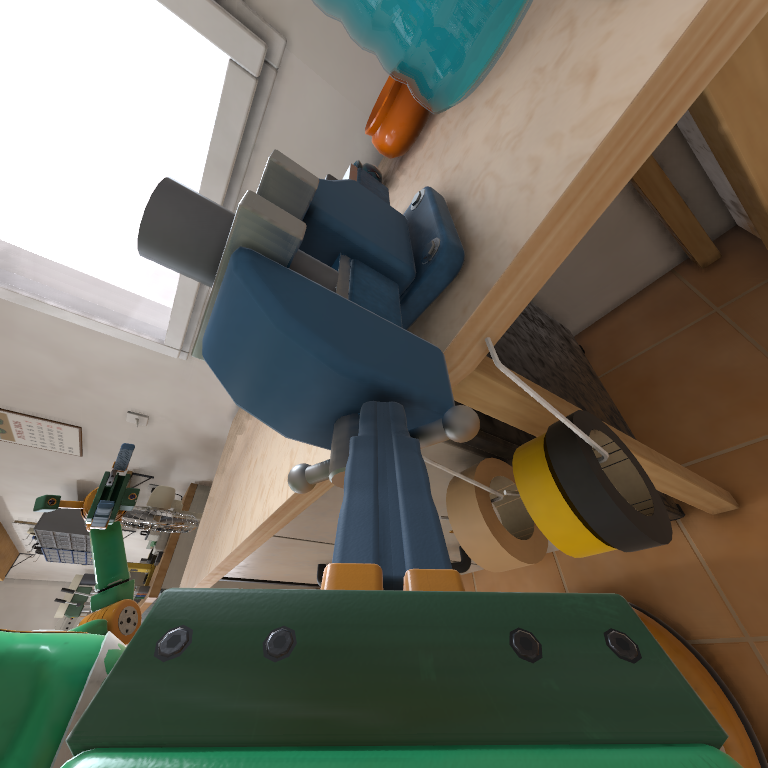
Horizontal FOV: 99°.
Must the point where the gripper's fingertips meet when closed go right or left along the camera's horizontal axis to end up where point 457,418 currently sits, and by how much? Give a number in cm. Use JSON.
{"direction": "right", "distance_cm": 3.5}

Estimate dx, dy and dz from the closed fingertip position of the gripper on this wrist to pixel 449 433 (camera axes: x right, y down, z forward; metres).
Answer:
(0.032, 0.006, -0.017)

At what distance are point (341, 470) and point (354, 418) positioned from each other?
0.031 m

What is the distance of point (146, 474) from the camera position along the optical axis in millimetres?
1843

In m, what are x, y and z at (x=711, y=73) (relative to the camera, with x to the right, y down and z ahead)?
(0.186, -0.176, 0.184)

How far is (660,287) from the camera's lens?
94.8 cm

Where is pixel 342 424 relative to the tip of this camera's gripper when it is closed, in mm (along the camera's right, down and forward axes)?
(-22, 6, 15)

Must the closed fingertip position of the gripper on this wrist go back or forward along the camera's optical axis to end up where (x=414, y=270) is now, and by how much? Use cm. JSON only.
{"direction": "forward", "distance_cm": 10.9}

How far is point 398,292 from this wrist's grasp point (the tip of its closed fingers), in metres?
0.139

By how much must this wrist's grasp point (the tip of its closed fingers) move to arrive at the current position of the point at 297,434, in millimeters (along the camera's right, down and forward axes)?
(-53, 15, 35)

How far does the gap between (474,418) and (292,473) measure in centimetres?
11.1

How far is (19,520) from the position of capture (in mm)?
2344

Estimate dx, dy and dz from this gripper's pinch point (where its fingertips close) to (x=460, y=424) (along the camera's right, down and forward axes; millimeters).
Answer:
(36, 2, -20)

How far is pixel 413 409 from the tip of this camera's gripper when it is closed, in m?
0.025

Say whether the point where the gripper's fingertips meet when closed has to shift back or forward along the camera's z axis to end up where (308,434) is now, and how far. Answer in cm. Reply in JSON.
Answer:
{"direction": "forward", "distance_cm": 3.5}

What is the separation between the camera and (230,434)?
4.344ft

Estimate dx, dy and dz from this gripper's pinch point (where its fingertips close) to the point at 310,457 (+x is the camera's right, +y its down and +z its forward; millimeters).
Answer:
(-95, 79, 256)

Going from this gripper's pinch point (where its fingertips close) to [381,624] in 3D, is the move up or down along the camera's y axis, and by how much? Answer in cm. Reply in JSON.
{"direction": "down", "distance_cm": 2.1}

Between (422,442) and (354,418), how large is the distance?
0.143 ft

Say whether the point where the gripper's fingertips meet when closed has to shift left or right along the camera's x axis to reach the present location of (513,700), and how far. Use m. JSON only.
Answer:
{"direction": "right", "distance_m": 0.018}
